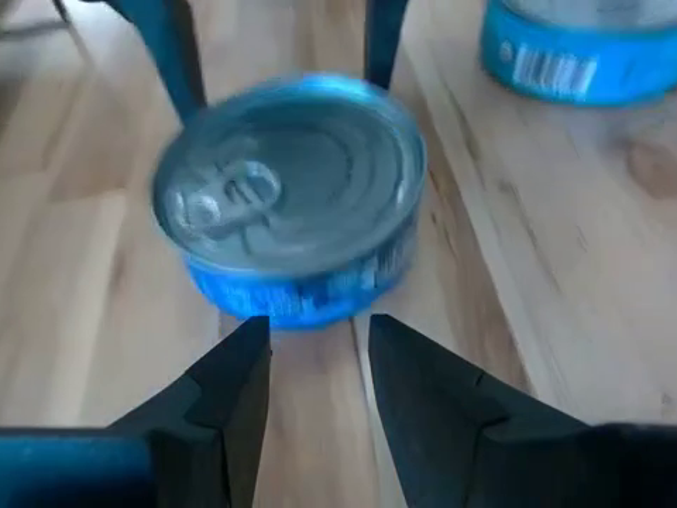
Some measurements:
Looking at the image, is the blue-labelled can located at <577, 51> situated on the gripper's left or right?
The answer is right.
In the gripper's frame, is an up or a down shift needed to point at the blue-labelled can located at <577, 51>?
It's up.
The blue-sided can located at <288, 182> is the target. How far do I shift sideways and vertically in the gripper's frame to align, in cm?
Move the gripper 0.9 cm left and 3.0 cm up.
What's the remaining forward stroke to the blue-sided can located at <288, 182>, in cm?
About 4.0 cm.
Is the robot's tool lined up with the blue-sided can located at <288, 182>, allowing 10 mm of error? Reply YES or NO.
NO.
